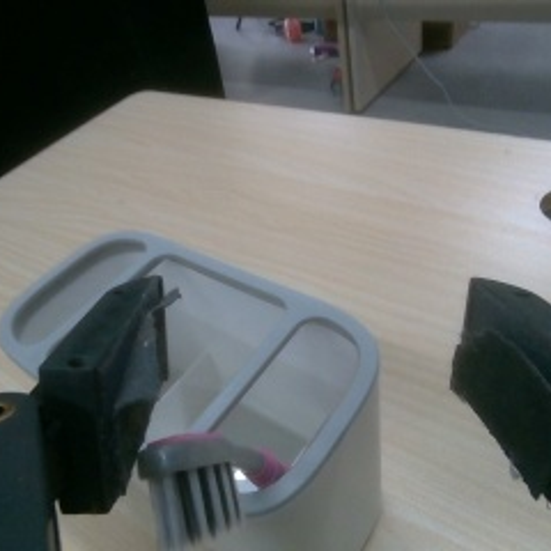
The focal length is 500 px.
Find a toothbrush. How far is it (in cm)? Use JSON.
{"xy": [177, 497], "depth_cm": 9.0}
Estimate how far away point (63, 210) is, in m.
0.480
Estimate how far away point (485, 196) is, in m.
0.378
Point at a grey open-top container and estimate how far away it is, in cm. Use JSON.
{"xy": [253, 361], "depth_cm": 16.5}
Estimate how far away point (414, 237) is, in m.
0.359
